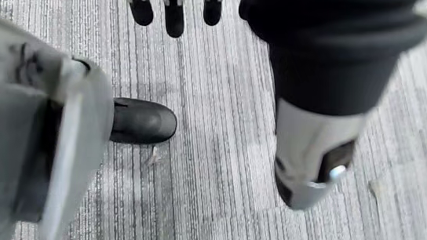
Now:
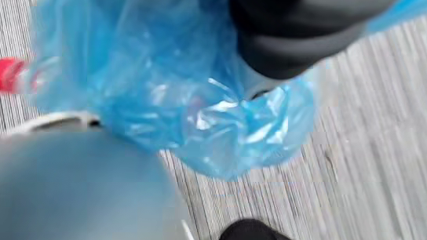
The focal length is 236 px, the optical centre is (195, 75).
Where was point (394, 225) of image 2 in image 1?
out of view
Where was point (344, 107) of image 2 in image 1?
[400, 126]
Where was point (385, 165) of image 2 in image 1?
out of view
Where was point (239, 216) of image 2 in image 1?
out of view
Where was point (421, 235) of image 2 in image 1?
out of view
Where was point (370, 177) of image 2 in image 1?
[425, 233]
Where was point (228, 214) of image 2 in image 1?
out of view
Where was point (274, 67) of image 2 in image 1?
on the gripper
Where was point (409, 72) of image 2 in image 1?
out of view
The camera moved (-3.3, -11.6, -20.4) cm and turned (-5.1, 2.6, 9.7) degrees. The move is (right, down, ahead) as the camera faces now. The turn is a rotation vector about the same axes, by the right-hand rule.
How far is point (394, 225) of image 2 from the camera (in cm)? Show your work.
Same point in image 1: out of view, so can't triangulate
Depth by eye ≈ 75.9 cm
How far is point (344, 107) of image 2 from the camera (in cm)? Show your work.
Same point in image 1: (400, 126)
Lens distortion: small
Corrected for the turn = (400, 126) rotated by (5.1, -2.6, -9.7) degrees = (384, 70)
Parallax in x = 384 − 344 = 40 px
Pixels from centre = 384 − 195 = 189 px
Depth = (focal length × move right − pixels from centre × move ahead) ÷ parallax = (236 × (-3.3) − 189 × (-20.4)) ÷ 40 = (-778.8 − (-3855.6)) ÷ 40 = 3076.8 ÷ 40 = 76.9 cm
